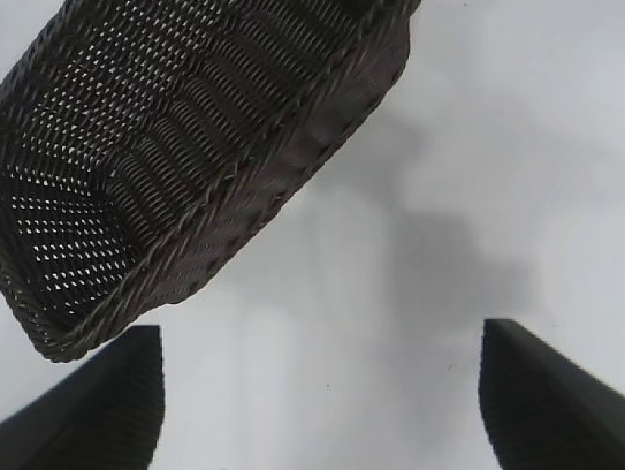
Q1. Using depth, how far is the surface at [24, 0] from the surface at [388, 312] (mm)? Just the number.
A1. 490

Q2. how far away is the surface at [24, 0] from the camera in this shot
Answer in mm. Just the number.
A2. 579

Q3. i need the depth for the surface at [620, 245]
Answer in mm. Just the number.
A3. 299

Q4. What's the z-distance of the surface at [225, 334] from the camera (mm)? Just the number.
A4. 383

